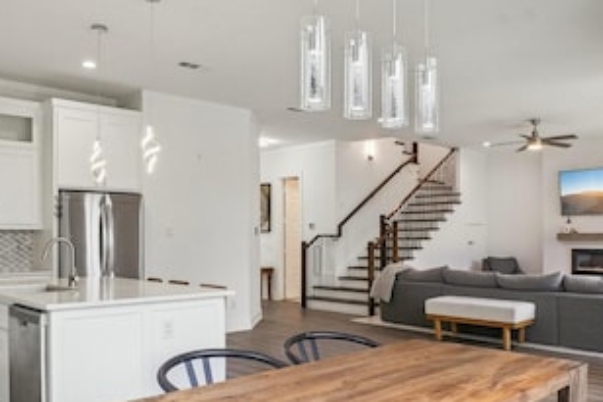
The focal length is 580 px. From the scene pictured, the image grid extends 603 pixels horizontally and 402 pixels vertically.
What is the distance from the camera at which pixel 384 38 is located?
4.81m

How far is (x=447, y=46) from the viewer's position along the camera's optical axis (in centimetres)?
493

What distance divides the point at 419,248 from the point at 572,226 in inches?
110

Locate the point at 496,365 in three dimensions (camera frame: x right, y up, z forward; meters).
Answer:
(0.73, -0.62, 2.06)

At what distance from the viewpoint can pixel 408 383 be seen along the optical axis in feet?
6.07

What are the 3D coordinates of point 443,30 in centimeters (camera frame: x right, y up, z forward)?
(115, 135, 456)

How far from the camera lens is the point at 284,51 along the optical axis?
17.2ft

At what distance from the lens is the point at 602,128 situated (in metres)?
8.66

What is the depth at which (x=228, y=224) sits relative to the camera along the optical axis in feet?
23.5

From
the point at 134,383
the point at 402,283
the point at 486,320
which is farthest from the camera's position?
the point at 402,283

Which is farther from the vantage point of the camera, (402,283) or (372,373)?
(402,283)

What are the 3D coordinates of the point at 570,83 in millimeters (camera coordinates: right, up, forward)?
(2943, 1279, 6017)

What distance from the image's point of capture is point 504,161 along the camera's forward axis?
10920mm

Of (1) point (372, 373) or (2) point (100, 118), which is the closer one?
(1) point (372, 373)

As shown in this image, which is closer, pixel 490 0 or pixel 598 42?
pixel 490 0

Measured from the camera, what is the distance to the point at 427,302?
20.6 feet

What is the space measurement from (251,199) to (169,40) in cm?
290

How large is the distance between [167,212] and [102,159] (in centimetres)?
88

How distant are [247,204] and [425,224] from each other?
4.09 m

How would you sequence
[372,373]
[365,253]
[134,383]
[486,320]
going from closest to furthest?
[372,373], [134,383], [486,320], [365,253]

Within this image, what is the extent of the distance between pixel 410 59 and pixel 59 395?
3.94 m

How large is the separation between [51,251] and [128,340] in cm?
318

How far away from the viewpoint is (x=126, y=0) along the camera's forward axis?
14.0ft
